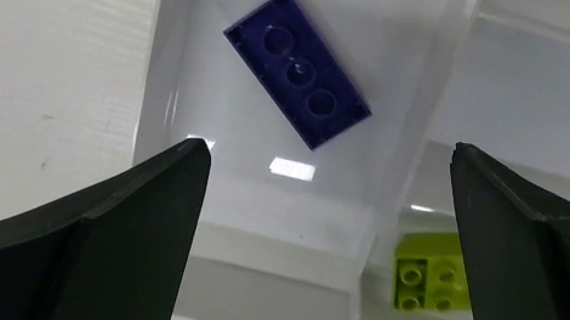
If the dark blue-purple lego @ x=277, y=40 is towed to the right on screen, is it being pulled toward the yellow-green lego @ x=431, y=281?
Yes

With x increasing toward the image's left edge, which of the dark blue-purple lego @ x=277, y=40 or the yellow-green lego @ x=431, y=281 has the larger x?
The dark blue-purple lego

